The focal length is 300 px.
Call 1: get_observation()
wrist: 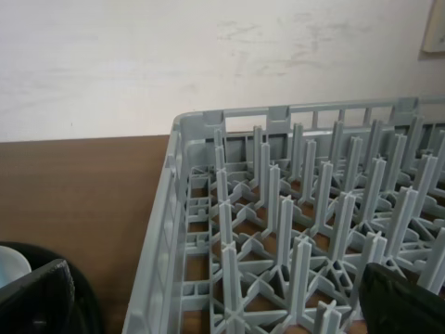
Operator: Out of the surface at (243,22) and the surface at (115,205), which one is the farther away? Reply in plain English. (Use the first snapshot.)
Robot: Between the surface at (243,22) and the surface at (115,205), the object deeper in the scene is the surface at (243,22).
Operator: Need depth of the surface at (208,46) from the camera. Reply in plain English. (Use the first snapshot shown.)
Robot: The camera depth at the surface at (208,46) is 546 mm.
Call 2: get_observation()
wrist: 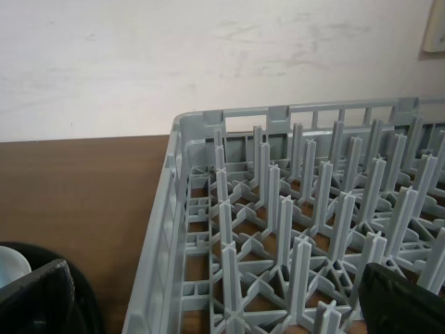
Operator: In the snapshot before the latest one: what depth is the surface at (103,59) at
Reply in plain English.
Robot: From the lens, the surface at (103,59) is about 561 mm away.
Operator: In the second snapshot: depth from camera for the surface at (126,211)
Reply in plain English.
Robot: Measured from the camera, the surface at (126,211) is 412 mm away.
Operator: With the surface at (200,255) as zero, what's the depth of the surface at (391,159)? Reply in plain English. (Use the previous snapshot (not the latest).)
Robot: The distance from the camera to the surface at (391,159) exceeds that to the surface at (200,255) by 63 mm.
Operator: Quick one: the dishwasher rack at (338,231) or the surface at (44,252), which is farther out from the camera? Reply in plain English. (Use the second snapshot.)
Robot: Of the pair the surface at (44,252) and the dishwasher rack at (338,231), the one farther out is the surface at (44,252).
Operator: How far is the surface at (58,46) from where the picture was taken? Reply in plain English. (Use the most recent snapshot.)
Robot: The surface at (58,46) appears at a camera distance of 552 mm.
